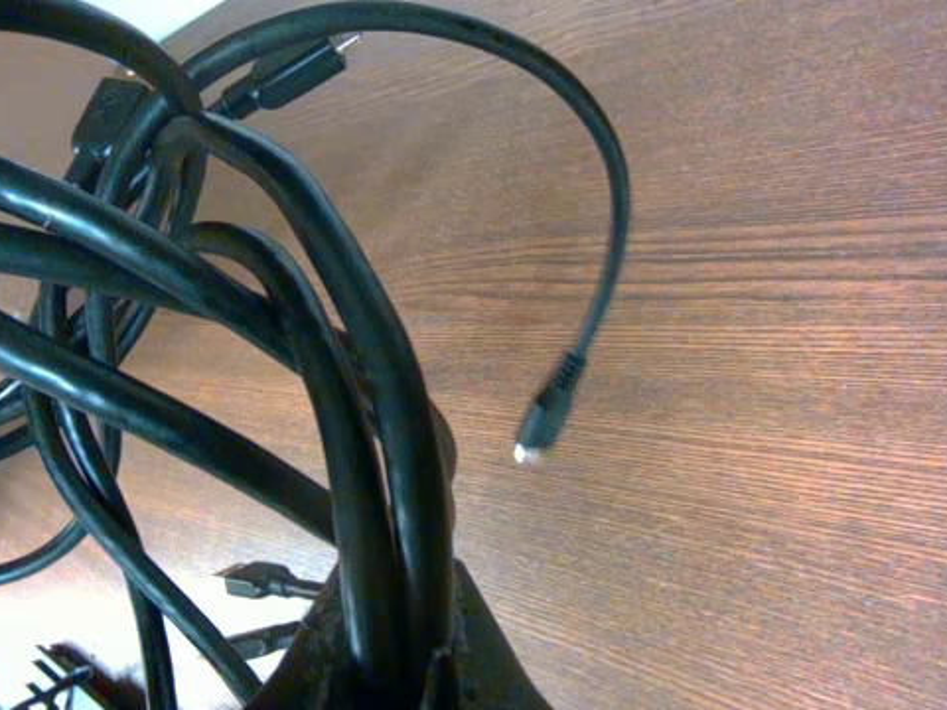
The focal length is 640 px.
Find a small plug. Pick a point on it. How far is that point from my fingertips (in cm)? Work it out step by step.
Where the fingertips would meet: pixel (413, 589), depth ≈ 9.5 cm
Small plug: pixel (553, 401), depth ≈ 33.9 cm
Forward = object depth - fingertip depth = 33.9 - 9.5 = 24.4 cm
Right of the fingertips ≈ 7.4 cm
Down from the fingertips ≈ -1.0 cm
Straight-line distance = sqrt(forward^2 + right^2 + down^2) = sqrt(24.4^2 + 7.4^2 + (-1.0)^2) = 25.5 cm
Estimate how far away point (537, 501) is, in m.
0.329
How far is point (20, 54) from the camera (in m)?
0.873
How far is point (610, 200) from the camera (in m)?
0.352
